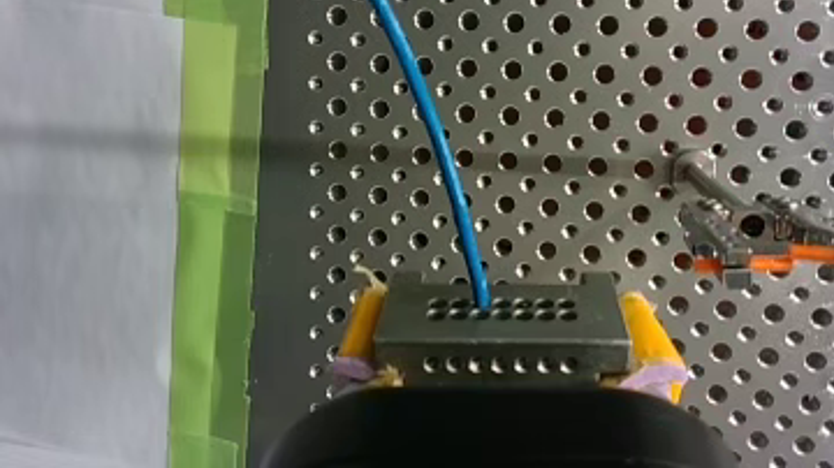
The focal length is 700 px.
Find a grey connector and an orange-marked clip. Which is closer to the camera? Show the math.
Grey connector: at (499, 320), depth ≈ 11.7 cm
Orange-marked clip: at (818, 253), depth ≈ 14.5 cm
Compare the depths: 11.7 < 14.5
Answer: grey connector
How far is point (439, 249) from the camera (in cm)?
32.5
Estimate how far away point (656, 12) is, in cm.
29.3
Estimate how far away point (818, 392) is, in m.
0.311
